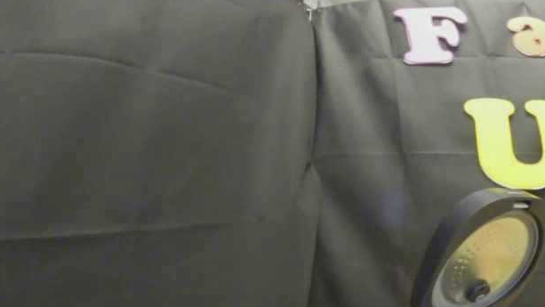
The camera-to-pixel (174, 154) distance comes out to 65.1 cm.
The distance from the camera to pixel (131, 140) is 57.7 cm.
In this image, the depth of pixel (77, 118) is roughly 48.9 cm.
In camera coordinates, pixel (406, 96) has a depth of 92.2 cm.
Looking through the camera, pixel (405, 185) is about 84.3 cm away.
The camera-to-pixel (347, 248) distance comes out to 89.4 cm.
